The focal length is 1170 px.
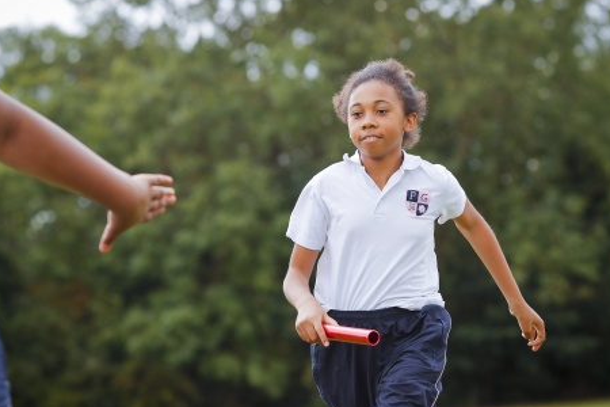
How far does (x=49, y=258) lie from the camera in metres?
31.7

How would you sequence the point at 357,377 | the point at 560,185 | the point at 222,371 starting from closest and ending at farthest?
1. the point at 357,377
2. the point at 222,371
3. the point at 560,185

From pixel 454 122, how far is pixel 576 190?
5882 mm

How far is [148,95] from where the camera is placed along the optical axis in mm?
31523

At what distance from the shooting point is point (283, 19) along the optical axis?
3481 centimetres

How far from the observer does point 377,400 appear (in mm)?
5508

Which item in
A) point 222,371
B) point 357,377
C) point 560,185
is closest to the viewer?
point 357,377

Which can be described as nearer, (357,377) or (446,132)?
(357,377)

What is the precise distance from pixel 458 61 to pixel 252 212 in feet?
24.2

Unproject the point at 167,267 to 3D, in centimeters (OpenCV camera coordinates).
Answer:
(-368, 172, 3118)

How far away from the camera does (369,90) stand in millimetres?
5887

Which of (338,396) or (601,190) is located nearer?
(338,396)

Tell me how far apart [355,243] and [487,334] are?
28.6 m

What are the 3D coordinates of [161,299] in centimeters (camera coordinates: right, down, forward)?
(-383, 256, 3126)

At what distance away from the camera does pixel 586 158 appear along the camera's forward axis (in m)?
36.5

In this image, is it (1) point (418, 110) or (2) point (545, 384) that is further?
(2) point (545, 384)

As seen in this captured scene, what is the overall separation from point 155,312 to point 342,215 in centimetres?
2584

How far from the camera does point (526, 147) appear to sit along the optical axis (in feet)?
112

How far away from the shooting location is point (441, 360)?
5.74m

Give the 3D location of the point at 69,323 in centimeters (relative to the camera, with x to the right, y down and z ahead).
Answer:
(-661, 337, 3280)

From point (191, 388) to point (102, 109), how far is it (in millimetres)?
8200

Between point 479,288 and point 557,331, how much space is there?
10.00 feet

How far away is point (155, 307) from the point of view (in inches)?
1228
